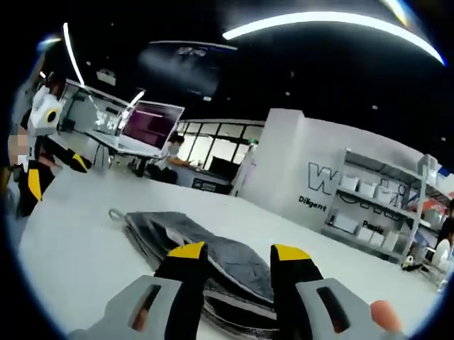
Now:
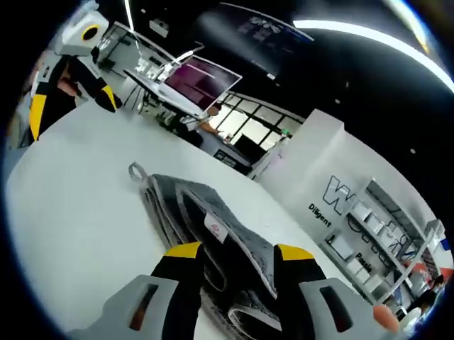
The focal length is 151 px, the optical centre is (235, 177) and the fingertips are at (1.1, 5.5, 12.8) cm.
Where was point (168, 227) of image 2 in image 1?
[147, 250]
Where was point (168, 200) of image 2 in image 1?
[142, 229]
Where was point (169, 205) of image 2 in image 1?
[144, 233]
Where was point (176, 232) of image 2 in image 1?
[154, 252]
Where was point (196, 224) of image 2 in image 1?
[167, 243]
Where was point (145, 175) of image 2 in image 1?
[121, 215]
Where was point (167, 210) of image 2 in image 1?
[144, 237]
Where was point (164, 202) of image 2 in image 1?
[140, 232]
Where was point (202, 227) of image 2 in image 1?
[173, 244]
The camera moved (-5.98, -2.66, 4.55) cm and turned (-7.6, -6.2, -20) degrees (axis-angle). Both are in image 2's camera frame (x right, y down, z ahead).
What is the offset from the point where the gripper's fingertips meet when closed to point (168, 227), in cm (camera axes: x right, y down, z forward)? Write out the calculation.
In image 1: (147, 250)
Lens distortion: too large to triangulate
Depth by eye ≈ 15.9 cm
Right of the camera ≈ -8.0 cm
Down from the camera ≈ 6.0 cm
Offset = (right, down, depth) − fingertips = (-8.0, 6.0, 15.9) − (1.1, 5.5, 12.8) = (-9.1, 0.5, 3.1) cm
Would closing now pinch that exact spot? no
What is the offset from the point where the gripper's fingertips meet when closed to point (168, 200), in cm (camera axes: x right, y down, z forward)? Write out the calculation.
In image 1: (142, 229)
Lens distortion: too large to triangulate
Depth by eye ≈ 18.0 cm
Right of the camera ≈ -8.8 cm
Down from the camera ≈ 3.0 cm
Offset = (right, down, depth) − fingertips = (-8.8, 3.0, 18.0) − (1.1, 5.5, 12.8) = (-9.9, -2.5, 5.2) cm
Would closing now pinch that exact spot? no
